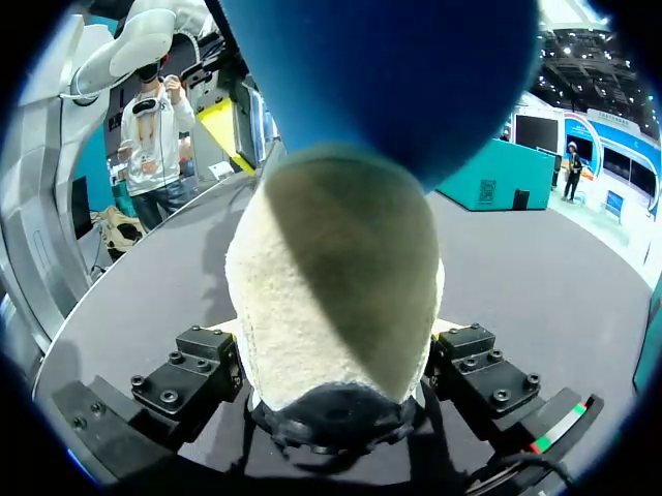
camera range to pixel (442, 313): 15.1 cm
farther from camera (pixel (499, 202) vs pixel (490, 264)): pixel (499, 202)
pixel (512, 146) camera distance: 28.5 cm
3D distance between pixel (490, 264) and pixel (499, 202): 22.3 cm
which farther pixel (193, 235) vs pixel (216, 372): pixel (193, 235)
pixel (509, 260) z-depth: 20.0 cm
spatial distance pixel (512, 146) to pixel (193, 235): 58.8 cm
